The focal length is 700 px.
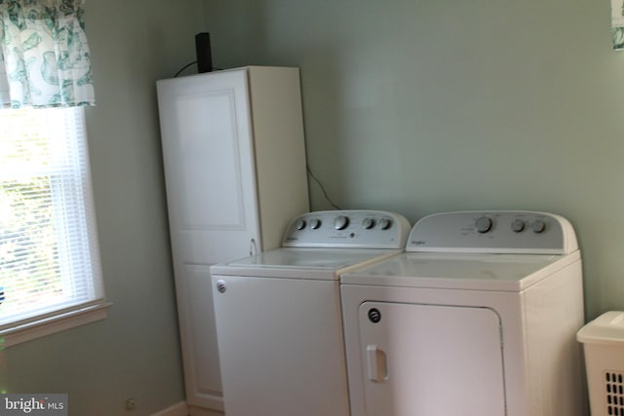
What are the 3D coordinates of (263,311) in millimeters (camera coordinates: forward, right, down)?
(2670, -183, 392)

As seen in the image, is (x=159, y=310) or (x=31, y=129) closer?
(x=31, y=129)

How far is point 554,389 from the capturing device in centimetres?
233

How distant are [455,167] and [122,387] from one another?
182 cm

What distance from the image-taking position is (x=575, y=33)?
2582 millimetres

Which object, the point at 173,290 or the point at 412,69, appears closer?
the point at 412,69

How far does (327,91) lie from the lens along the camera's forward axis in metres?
3.26

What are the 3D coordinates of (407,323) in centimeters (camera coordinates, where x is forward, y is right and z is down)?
(233, 31, 38)

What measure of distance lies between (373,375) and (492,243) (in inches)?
27.3

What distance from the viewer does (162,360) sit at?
3.46m

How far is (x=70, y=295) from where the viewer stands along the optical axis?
10.0 ft

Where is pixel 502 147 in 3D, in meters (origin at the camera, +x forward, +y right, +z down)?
(2.79, 0.76, -0.24)

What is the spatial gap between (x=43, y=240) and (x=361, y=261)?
4.45 feet

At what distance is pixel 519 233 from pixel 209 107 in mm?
1473

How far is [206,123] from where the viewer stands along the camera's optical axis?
3.22 meters

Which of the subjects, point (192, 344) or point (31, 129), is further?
point (192, 344)

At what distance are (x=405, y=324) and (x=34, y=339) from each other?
1564 millimetres

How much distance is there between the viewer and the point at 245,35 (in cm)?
352

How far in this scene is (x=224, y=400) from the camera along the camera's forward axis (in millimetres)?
2863

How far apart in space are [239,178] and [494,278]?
1.36m

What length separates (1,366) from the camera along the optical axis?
9.14ft
